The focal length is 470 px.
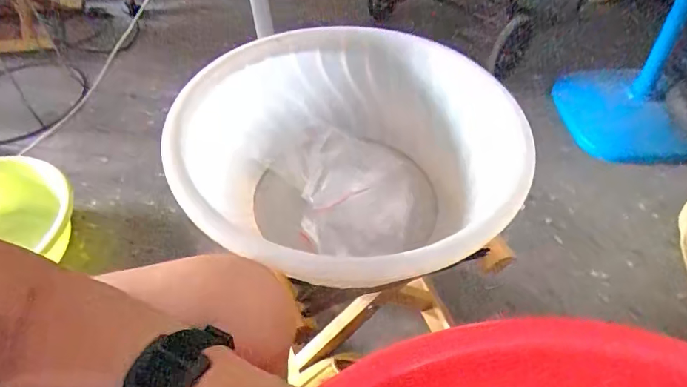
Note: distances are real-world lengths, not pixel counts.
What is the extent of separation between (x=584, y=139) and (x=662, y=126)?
16.6cm

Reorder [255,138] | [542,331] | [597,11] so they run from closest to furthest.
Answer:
[542,331], [255,138], [597,11]

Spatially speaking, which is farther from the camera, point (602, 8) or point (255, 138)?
point (602, 8)

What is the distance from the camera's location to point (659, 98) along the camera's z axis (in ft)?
3.301

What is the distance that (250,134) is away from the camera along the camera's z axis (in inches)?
25.79

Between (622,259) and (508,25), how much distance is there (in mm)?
561

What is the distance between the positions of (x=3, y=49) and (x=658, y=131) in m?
1.445

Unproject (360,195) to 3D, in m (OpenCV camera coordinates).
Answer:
(0.019, 0.002, 0.524)

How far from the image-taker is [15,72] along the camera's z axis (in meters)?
1.048

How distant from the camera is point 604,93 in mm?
1027

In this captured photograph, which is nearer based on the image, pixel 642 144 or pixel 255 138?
pixel 255 138

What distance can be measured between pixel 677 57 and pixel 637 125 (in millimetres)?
151

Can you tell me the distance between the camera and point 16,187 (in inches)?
36.55

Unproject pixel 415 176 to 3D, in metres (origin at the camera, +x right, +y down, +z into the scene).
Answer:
(0.088, -0.021, 0.571)

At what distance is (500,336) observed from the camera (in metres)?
0.293

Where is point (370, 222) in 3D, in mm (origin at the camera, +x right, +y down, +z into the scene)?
(30, 33, 525)

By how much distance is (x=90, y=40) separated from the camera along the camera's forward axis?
91.8cm

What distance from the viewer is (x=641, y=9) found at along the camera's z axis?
1312mm

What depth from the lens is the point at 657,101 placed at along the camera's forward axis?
3.309 feet

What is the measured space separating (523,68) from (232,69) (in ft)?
2.540

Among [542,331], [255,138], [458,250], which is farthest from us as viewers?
[255,138]

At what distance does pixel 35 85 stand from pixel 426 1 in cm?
89.1

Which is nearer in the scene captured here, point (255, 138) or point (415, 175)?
point (415, 175)
